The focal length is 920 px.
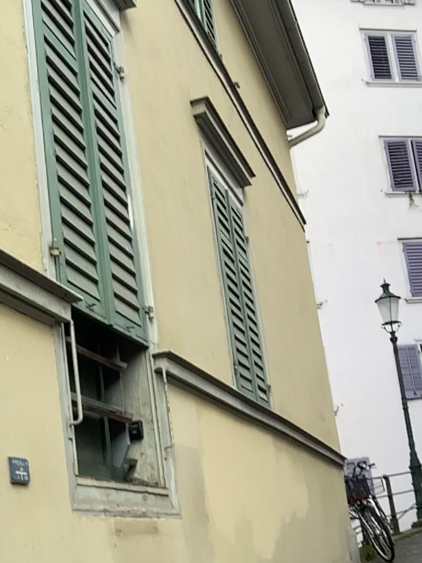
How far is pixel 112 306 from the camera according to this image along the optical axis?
410cm

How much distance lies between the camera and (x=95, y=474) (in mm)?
3723

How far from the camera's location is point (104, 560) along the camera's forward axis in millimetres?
3263

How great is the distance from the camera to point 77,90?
4.13 metres

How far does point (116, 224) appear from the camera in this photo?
434 cm
